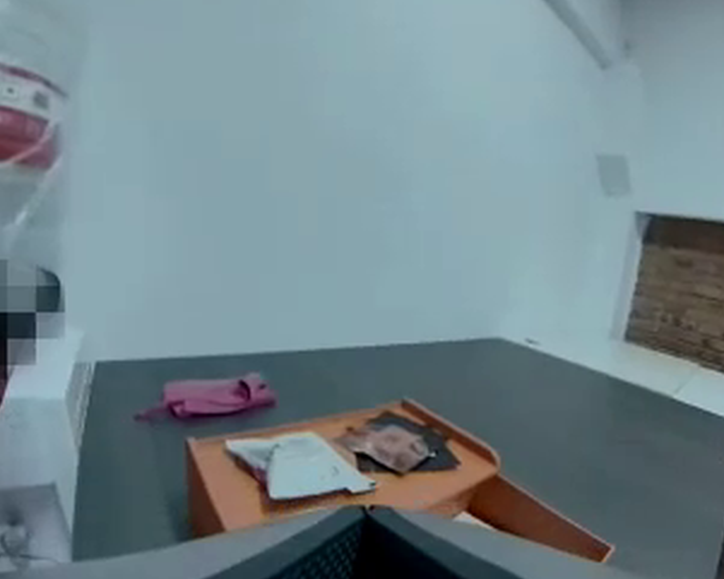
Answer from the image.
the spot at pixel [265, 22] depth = 64.1 cm
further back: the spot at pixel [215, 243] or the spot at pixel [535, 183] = the spot at pixel [535, 183]
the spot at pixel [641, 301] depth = 150.6 cm
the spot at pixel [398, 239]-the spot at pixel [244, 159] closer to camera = the spot at pixel [244, 159]
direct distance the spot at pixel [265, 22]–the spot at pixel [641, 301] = 185.3 cm
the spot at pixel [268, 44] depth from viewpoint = 65.4 cm
